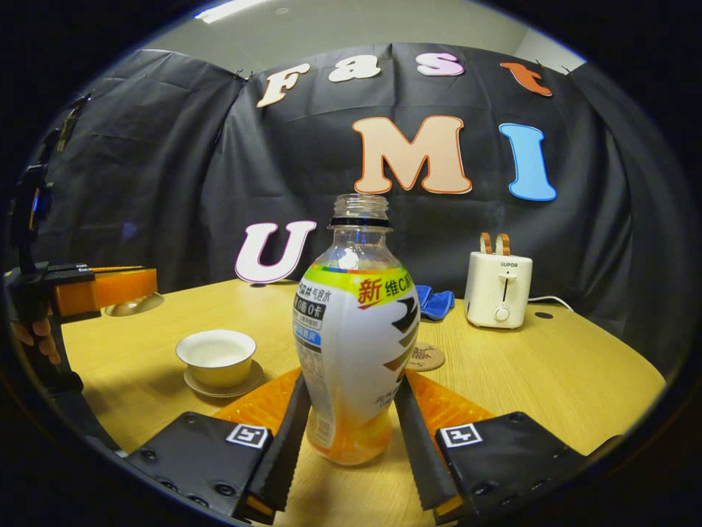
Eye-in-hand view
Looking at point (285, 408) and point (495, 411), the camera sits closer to point (285, 408).
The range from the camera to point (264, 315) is 511 millimeters.
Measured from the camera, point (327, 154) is 832 millimeters away.
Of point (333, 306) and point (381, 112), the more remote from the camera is point (381, 112).
